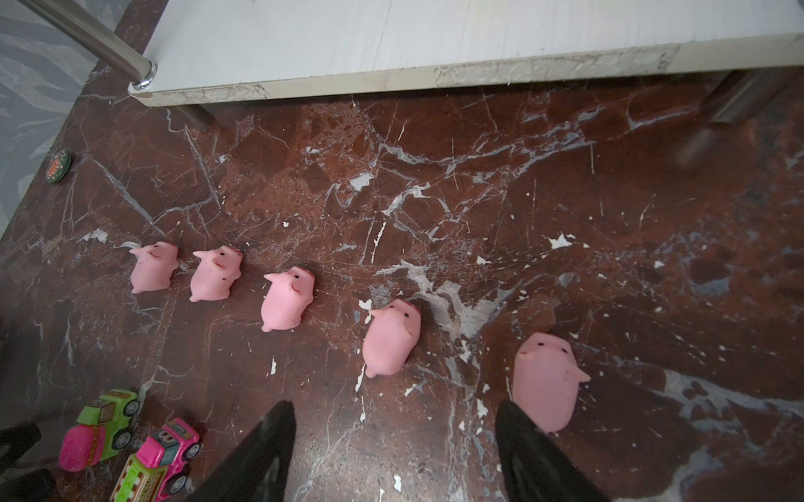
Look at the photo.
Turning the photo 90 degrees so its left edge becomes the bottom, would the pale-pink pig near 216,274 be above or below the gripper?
Below
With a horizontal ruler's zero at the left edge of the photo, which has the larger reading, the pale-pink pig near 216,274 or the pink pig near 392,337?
The pink pig
